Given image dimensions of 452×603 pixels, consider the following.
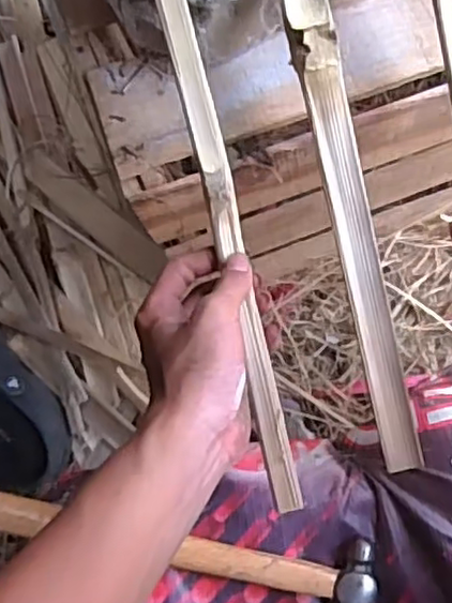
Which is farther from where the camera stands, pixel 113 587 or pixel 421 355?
pixel 421 355

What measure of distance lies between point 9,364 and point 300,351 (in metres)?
0.31

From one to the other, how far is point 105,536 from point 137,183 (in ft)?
0.84

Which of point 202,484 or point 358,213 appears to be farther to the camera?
point 358,213

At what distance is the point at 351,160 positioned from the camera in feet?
1.40

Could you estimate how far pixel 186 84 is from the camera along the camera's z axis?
423mm

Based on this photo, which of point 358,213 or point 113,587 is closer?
point 113,587

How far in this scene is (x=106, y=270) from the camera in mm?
790

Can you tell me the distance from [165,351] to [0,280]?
1.658ft

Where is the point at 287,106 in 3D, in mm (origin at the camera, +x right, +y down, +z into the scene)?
(45, -140, 487)

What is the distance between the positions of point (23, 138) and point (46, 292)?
17.8 centimetres

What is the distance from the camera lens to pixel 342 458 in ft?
1.71

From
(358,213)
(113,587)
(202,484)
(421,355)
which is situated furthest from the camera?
(421,355)

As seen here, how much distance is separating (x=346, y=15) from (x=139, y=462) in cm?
35.8

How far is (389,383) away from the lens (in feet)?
1.45

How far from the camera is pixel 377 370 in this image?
442mm

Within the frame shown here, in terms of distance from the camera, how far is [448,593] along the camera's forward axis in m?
0.48

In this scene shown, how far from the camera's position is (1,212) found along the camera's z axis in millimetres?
850

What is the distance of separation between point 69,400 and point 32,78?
0.37m

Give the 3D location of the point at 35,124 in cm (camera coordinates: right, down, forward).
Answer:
(-21.2, -20.2, 81.0)

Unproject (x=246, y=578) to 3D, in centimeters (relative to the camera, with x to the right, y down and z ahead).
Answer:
(1.6, 19.0, 48.3)

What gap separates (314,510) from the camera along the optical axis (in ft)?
1.64

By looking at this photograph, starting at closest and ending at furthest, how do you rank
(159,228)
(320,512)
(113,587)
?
(113,587), (320,512), (159,228)
